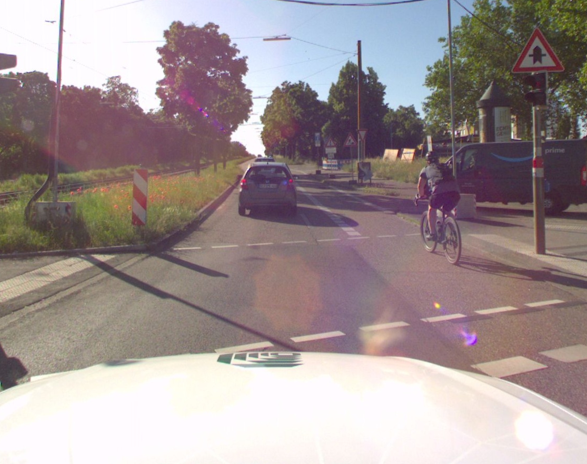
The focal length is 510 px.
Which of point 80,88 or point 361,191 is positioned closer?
point 361,191

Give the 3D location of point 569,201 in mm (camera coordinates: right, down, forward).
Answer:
(7803, -940, 15303)

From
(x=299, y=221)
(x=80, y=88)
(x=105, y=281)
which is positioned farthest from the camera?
(x=80, y=88)

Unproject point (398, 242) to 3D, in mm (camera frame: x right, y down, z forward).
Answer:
(1973, 158, 10199)

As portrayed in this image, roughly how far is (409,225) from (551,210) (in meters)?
5.56

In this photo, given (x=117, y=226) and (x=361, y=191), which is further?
(x=361, y=191)

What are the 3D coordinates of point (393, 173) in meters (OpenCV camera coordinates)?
(6.06, -3.71, 32.05)

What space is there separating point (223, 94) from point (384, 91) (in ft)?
137

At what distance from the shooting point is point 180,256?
8.45m

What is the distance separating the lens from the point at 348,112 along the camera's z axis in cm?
6459

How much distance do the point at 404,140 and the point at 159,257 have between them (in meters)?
74.1

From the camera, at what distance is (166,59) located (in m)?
26.4

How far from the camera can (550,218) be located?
48.1 feet

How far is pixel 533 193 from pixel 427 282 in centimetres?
1056

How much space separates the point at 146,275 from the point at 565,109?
47.1 meters

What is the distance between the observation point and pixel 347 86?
212ft

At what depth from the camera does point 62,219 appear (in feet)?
31.0

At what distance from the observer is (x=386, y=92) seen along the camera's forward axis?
6615cm

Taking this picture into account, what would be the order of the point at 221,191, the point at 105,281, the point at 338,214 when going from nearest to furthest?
1. the point at 105,281
2. the point at 338,214
3. the point at 221,191

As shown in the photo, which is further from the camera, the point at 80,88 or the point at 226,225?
the point at 80,88

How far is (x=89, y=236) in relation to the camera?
29.6 feet

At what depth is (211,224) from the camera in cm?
1260

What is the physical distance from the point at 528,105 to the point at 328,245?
128 feet
